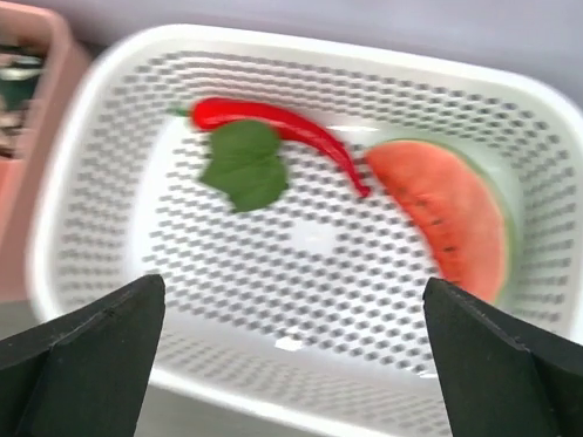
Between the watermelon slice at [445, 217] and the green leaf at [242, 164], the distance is 161 millimeters.
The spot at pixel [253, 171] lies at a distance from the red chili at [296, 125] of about 49 millimeters.
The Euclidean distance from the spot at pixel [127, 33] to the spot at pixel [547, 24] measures 326 millimeters.
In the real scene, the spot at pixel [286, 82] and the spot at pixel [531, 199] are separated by 201 millimeters, point to point.
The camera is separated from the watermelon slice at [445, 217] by 332 millimeters.
